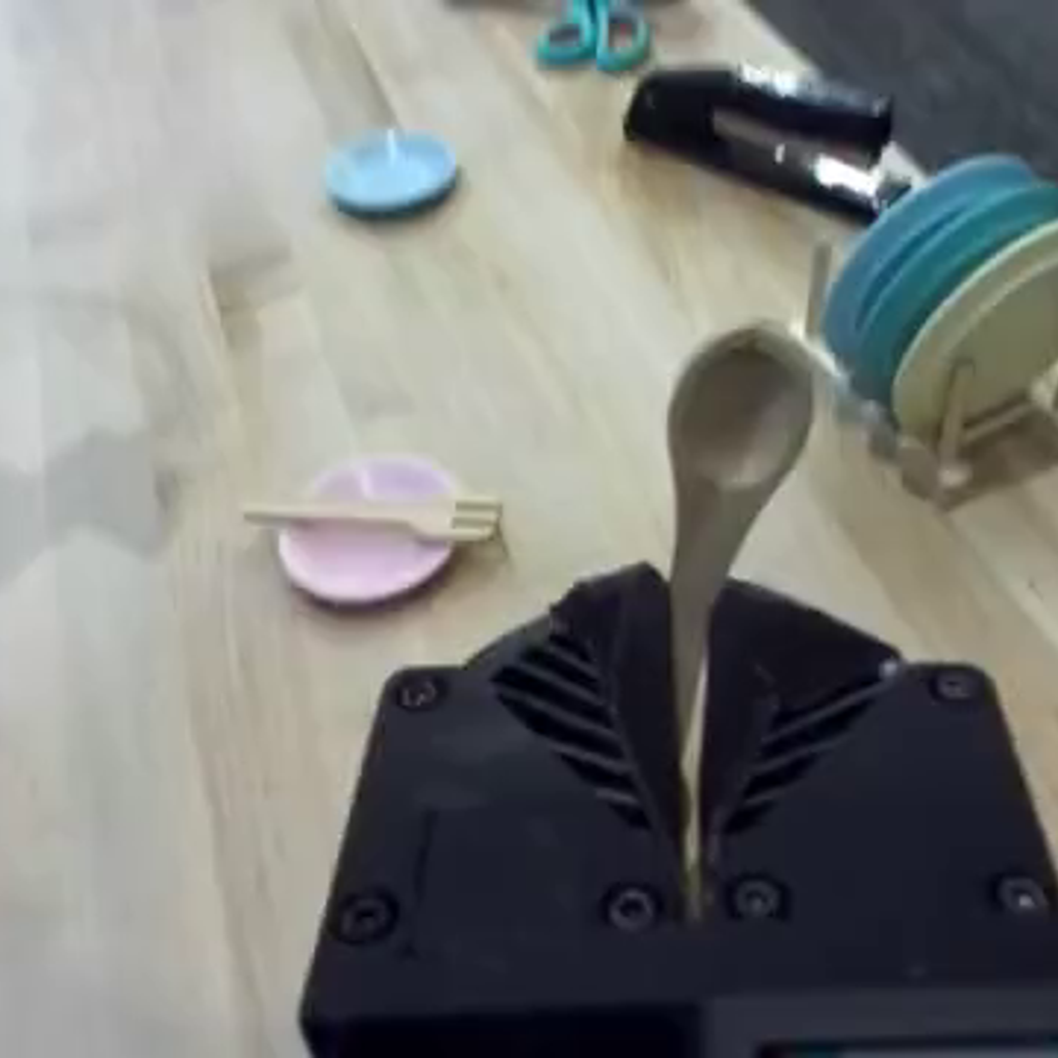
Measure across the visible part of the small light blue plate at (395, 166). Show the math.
True size ≈ 7.9 cm
Edge pixels: (327, 173), (456, 173)
Apparent size = 456 − 327 = 129 px
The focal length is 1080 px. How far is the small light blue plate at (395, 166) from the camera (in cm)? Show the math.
Depth = focal length × true size ÷ apparent size = 1080 × 7.9 ÷ 129 = 66.1 cm
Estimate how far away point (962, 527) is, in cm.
46.5
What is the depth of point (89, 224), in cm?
63.2
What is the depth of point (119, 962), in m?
0.356
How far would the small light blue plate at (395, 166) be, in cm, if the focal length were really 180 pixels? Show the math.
Depth = focal length × true size ÷ apparent size = 180 × 7.9 ÷ 129 = 11.0 cm
